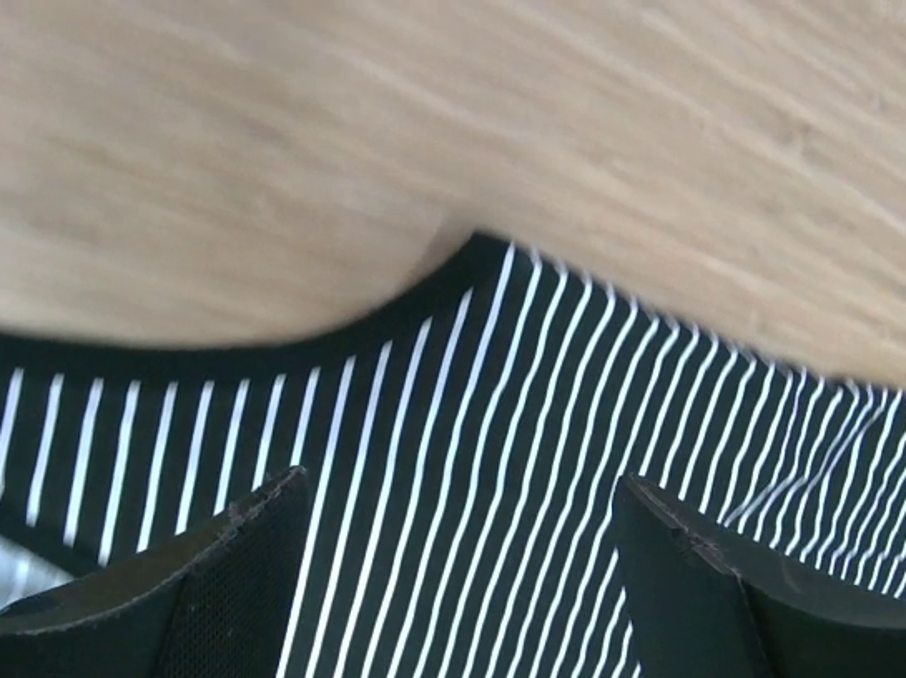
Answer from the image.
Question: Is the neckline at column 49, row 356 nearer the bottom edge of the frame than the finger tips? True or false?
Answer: false

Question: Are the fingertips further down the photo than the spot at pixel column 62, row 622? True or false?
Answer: false

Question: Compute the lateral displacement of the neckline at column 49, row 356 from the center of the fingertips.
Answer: left 113 millimeters

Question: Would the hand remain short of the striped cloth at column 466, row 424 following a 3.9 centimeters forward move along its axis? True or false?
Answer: true

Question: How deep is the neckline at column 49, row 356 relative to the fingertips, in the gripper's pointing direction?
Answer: 41 millimeters

